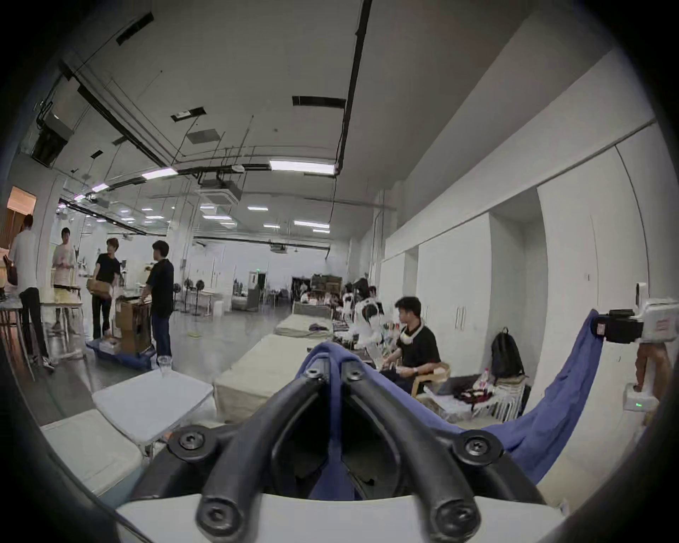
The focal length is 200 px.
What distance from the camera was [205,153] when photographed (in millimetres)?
4778

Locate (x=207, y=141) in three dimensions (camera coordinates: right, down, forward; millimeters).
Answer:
(-3954, -3948, 4334)

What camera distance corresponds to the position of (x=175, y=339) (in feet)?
9.61

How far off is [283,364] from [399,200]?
598.5 cm

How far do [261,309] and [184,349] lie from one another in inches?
190.82

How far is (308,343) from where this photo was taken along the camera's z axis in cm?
296.7

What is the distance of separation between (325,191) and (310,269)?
3061 millimetres

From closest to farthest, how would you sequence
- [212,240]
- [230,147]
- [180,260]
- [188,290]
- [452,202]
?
[452,202]
[230,147]
[188,290]
[180,260]
[212,240]

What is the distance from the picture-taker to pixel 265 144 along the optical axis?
4818 millimetres

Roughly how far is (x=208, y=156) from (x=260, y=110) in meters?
2.72

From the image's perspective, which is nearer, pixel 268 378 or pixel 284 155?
pixel 268 378

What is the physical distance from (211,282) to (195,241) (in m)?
2.60

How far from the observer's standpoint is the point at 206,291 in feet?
18.89

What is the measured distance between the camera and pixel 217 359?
2661 mm

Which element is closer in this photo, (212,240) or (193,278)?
(193,278)

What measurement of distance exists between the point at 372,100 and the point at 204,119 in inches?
167.81

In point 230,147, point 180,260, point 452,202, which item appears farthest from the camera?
point 180,260

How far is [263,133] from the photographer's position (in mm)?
4351

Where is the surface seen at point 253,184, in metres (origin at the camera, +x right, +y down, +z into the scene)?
(-3.092, -3.159, 6.334)

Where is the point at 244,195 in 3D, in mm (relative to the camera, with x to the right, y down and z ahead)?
(-3399, -2783, 6354)

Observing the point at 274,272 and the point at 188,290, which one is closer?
the point at 188,290

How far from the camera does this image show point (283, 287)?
7.71 m

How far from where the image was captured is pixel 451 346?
2156 millimetres
